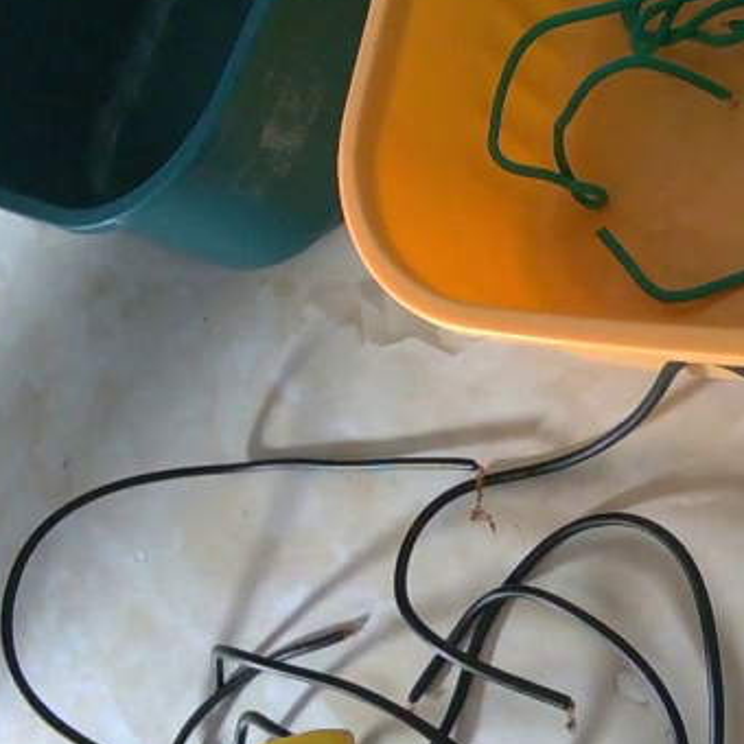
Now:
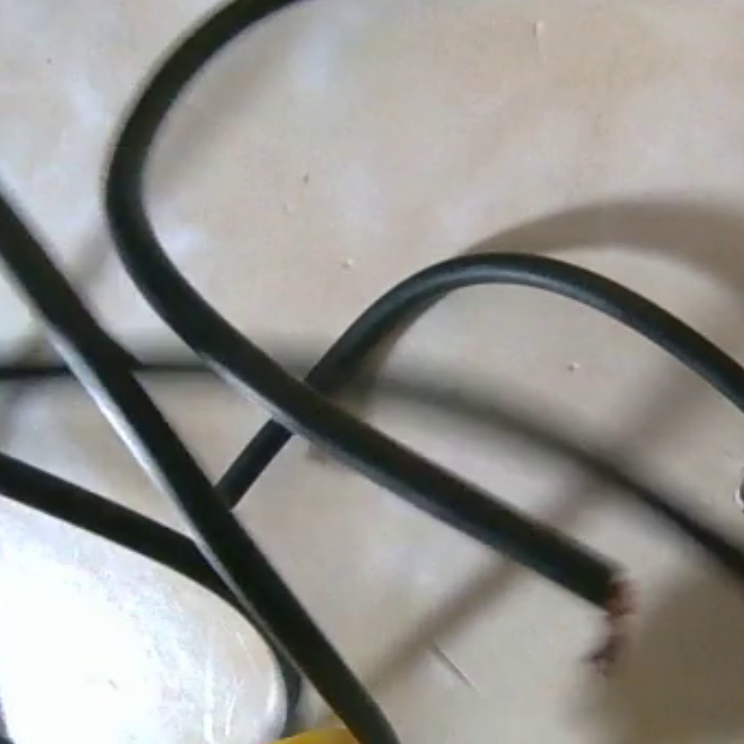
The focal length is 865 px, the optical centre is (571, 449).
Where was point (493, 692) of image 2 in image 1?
out of view
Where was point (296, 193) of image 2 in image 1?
[432, 581]
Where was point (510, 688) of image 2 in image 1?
out of view
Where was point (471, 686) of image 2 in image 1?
out of view
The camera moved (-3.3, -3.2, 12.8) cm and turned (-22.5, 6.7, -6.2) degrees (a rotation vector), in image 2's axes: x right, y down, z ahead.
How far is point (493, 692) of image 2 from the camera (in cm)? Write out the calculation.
Match in image 1: out of view, so can't triangulate
Depth ≈ 9.8 cm
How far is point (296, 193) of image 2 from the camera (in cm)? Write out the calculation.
Match in image 1: (432, 581)
Lens distortion: small
With the camera's turn undone = (432, 581) rotated by (22.5, -6.7, 6.2) degrees = (325, 213)
Disparity in x = 325 − 296 = 29 px
Pixels from centre = 325 − 571 = -246 px
Depth = (focal length × move right − pixels from centre × move ahead) ÷ disparity = (865 × (-3.3) − (-246) × 12.8) ÷ 29 = (-2854.5 − (-3148.8)) ÷ 29 = 294.3 ÷ 29 = 10.1 cm
